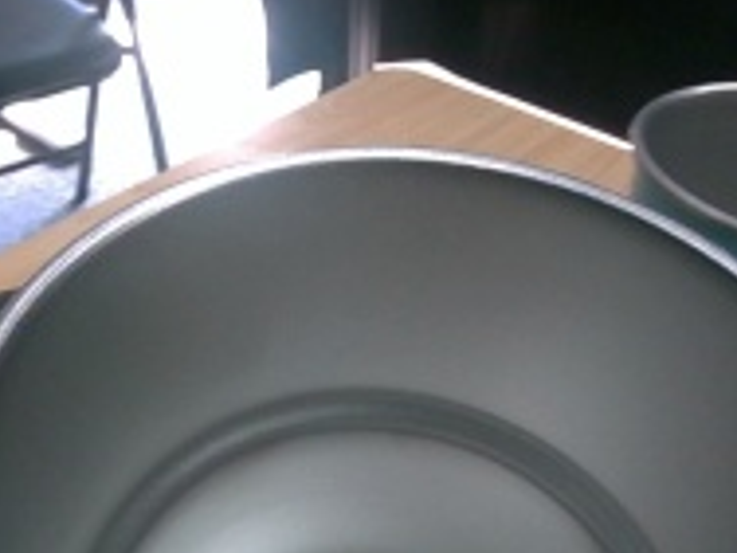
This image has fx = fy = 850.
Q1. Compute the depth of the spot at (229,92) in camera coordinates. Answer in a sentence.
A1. It's 1899 mm away.

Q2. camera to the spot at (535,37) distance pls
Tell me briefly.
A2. 1531 mm.

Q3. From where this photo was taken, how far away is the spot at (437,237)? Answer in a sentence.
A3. The spot at (437,237) sits about 92 mm away.

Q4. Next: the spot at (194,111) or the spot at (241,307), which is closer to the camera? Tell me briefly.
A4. the spot at (241,307)

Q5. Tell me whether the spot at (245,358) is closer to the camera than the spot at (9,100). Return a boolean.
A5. true

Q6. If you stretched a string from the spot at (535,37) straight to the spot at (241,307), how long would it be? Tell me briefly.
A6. Estimated: 1532 mm.

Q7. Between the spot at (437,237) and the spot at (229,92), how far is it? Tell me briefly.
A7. Just about 1879 mm.

